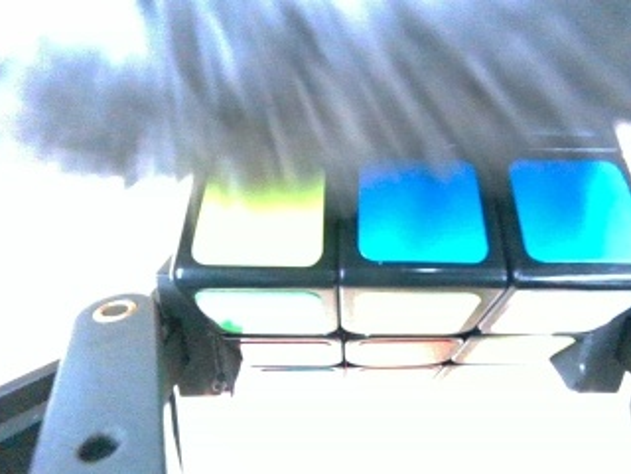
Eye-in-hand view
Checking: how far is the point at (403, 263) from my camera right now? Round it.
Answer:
Its depth is about 7 cm.
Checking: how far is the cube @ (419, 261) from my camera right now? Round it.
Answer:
Its depth is about 7 cm.
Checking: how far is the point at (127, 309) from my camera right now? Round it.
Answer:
Its depth is about 8 cm.
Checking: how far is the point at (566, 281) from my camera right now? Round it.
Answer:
Its depth is about 6 cm.
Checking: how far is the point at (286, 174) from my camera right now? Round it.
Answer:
Its depth is about 7 cm.
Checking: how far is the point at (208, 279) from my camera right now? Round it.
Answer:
Its depth is about 7 cm.
